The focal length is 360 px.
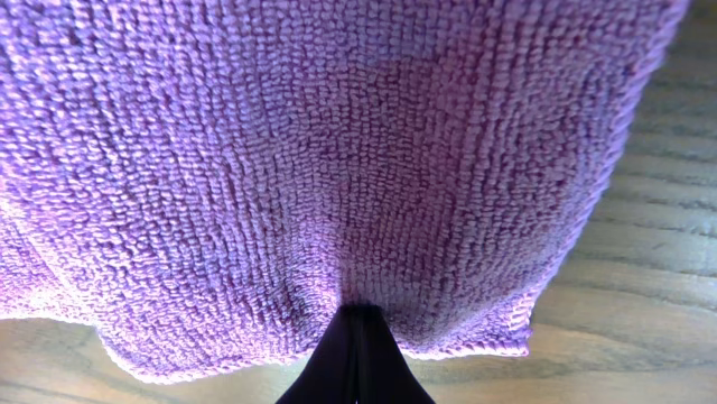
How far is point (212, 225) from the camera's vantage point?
0.078 metres

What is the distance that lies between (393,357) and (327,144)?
41mm

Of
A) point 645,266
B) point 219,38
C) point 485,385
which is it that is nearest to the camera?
point 219,38

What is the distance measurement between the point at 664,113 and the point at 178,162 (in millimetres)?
86

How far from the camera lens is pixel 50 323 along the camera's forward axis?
0.115 meters

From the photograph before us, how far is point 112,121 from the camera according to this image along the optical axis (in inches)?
2.51

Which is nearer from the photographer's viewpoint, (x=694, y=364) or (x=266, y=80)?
(x=266, y=80)

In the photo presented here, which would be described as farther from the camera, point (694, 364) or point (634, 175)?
point (694, 364)

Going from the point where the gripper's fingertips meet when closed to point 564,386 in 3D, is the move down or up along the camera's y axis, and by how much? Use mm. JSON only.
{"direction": "down", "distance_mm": 19}

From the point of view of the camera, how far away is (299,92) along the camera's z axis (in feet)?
0.204

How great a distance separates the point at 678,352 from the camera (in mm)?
92

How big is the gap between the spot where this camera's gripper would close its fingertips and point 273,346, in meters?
0.024

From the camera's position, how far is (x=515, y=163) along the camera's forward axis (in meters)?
0.065

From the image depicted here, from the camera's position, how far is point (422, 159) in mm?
68

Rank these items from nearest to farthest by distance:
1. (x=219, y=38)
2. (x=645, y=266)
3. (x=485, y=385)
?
(x=219, y=38) → (x=645, y=266) → (x=485, y=385)

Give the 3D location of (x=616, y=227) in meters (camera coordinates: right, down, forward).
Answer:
(0.053, 0.005, 0.073)

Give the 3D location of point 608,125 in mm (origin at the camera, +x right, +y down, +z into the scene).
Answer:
(42, -13, 60)

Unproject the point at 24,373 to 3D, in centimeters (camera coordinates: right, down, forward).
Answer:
(-12.4, 6.4, 13.5)

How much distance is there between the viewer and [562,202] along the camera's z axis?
69 mm

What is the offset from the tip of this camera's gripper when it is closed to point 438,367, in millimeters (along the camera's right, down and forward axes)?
(25, 14, 11)

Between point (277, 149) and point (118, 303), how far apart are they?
61mm

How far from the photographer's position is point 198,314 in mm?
94

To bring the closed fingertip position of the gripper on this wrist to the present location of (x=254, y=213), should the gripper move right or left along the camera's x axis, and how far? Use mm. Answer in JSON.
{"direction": "left", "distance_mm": 21}

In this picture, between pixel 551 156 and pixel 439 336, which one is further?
pixel 439 336

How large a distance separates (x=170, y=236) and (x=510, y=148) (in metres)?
0.071

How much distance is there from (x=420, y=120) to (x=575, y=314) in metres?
0.064
